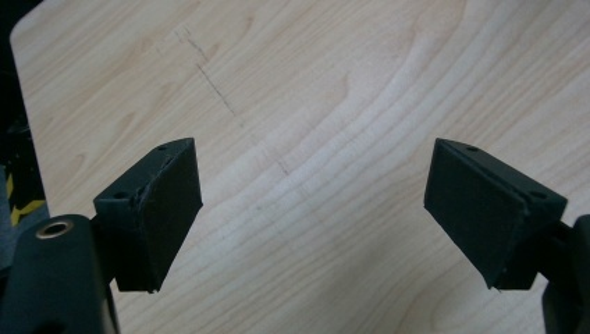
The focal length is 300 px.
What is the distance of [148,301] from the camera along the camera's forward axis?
0.174 metres

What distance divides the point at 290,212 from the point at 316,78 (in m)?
0.086

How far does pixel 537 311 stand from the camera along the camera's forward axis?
0.390ft

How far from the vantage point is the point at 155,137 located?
217mm

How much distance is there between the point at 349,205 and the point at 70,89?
274mm

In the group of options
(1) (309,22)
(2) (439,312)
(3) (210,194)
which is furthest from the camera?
(1) (309,22)

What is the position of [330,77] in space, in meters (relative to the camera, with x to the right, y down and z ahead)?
(0.022, -0.056, 0.188)

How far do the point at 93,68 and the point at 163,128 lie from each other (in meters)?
0.119

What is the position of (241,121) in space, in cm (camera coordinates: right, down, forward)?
(-3.5, -3.0, 19.8)

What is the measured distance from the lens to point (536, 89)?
14.9 cm

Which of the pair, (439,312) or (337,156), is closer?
(439,312)

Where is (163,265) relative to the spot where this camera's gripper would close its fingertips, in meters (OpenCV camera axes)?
(-0.038, 0.030, -0.031)

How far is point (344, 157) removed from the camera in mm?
167

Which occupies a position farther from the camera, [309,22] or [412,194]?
[309,22]

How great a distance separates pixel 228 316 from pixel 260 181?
2.92 inches

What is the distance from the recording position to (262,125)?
0.628 ft

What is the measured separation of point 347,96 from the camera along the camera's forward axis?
0.590 feet

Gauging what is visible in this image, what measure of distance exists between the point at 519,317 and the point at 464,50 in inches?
5.29

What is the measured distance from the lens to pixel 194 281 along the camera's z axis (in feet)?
0.556

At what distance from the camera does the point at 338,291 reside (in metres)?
0.145

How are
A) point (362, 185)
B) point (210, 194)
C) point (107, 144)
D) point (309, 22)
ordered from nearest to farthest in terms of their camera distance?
1. point (362, 185)
2. point (210, 194)
3. point (309, 22)
4. point (107, 144)

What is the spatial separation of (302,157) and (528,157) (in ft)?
0.360

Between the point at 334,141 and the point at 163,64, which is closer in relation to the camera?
the point at 334,141

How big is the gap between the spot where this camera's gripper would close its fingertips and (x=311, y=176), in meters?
0.063

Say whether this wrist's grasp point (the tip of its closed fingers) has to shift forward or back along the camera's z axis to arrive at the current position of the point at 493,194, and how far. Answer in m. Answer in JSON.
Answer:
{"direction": "back", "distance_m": 0.034}

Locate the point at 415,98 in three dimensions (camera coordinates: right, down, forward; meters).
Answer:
(0.066, -0.038, 0.167)

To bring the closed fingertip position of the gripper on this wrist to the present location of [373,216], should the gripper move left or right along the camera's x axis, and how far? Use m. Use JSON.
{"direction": "right", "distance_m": 0.035}
